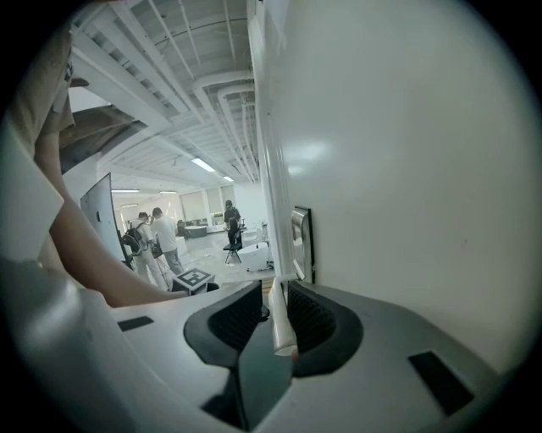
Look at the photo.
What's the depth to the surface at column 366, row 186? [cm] 6.4 centimeters.
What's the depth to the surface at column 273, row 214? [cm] 37.6 centimeters.
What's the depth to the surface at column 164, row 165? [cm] 249.7 centimeters.
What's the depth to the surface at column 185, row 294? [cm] 18.2 centimeters.
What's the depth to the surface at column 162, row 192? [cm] 370.4 centimeters.
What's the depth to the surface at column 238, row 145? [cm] 205.1 centimeters.
